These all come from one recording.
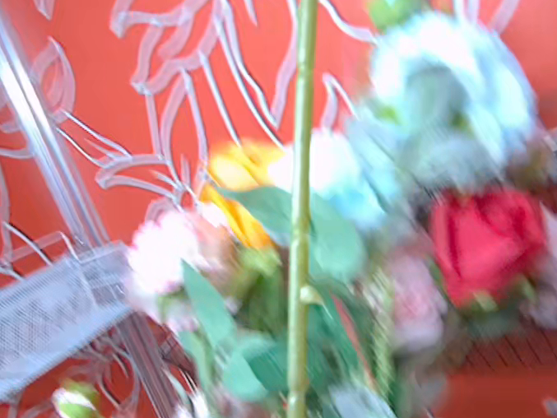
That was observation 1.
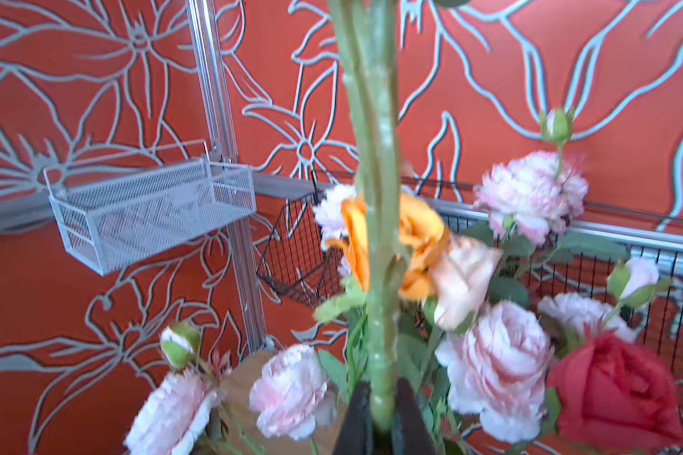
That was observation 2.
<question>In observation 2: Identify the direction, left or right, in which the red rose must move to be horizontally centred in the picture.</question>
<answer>left</answer>
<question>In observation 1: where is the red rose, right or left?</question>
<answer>right</answer>
